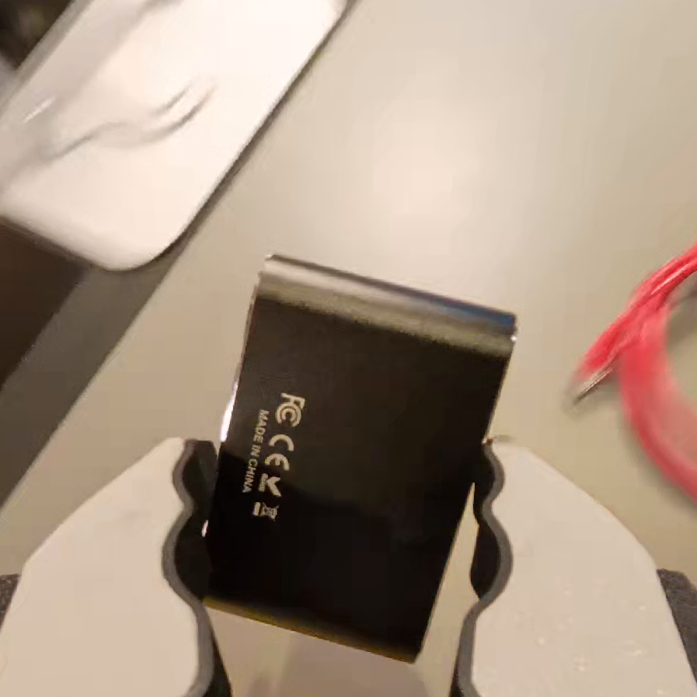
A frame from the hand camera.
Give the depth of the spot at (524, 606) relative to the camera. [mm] 79 mm
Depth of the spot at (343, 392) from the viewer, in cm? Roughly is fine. 13 cm
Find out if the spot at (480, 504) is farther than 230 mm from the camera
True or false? False
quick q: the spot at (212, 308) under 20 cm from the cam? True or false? False
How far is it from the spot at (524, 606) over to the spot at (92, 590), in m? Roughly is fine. 0.06 m
